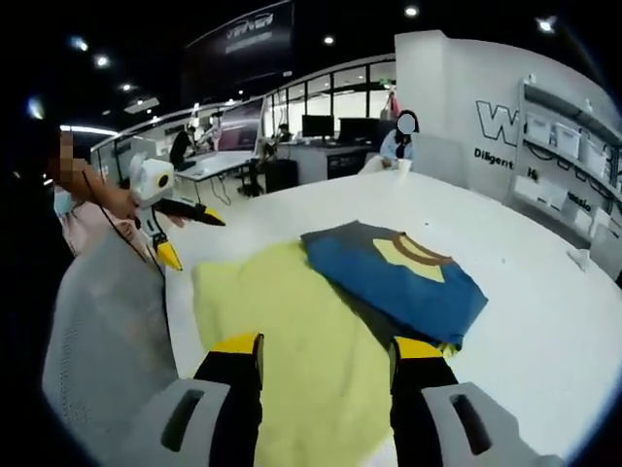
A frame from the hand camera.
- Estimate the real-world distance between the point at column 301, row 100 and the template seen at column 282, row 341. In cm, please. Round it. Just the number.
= 567
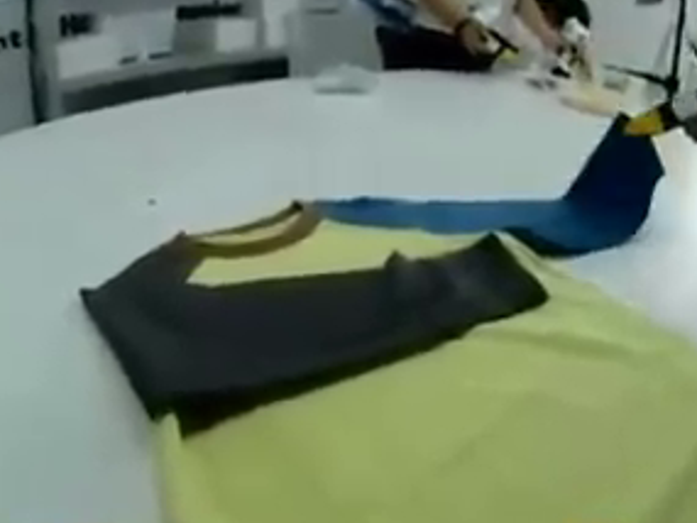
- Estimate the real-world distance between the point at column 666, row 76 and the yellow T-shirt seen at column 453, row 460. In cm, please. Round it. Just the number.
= 228
